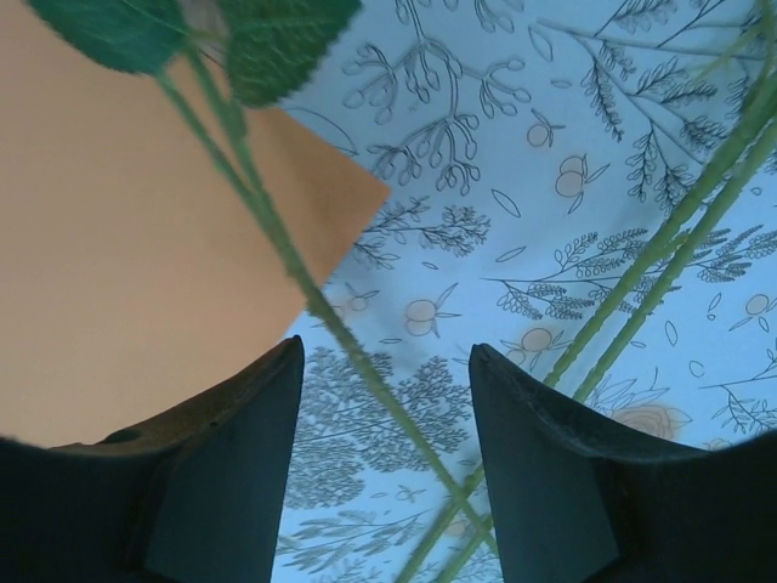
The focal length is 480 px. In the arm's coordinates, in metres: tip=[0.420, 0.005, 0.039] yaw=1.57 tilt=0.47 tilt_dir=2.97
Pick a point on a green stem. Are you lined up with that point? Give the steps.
Green stem: at (748, 167)
Spot straight below the gripper: (380, 316)
Error right in the picture ≈ 0.126 m
Error up in the picture ≈ 0.052 m
Picture right, in the arm's axes = (cos(yaw), sin(yaw)) = (cos(1.57), sin(1.57)) = (0.001, 1.000)
Picture up, in the arm's axes = (-sin(yaw), cos(yaw)) = (-1.000, 0.001)
Move = error right × picture right + error up × picture up = 0.126 × (0.001, 1.000) + 0.052 × (-1.000, 0.001) = (-0.052, 0.126) m
Goal = tip + move = (0.420, 0.005) + (-0.052, 0.126) = (0.368, 0.131) m
Distance to move = √((-0.052)² + 0.126²) = 0.136 m
Lined up (within 0.02 m)? 0.136 ≥ 0.02, so no
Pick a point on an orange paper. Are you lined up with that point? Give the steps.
Orange paper: at (143, 284)
Spot straight below the gripper: (380, 316)
Error right in the picture ≈ -0.078 m
Error up in the picture ≈ 0.016 m
Picture right, in the arm's axes = (cos(yaw), sin(yaw)) = (cos(1.57), sin(1.57)) = (0.001, 1.000)
Picture up, in the arm's axes = (-sin(yaw), cos(yaw)) = (-1.000, 0.001)
Move = error right × picture right + error up × picture up = -0.078 × (0.001, 1.000) + 0.016 × (-1.000, 0.001) = (-0.016, -0.078) m
Goal = tip + move = (0.420, 0.005) + (-0.016, -0.078) = (0.404, -0.073) m
Distance to move = √((-0.016)² + (-0.078)²) = 0.080 m
Lined up (within 0.02 m)? 0.080 ≥ 0.02, so no
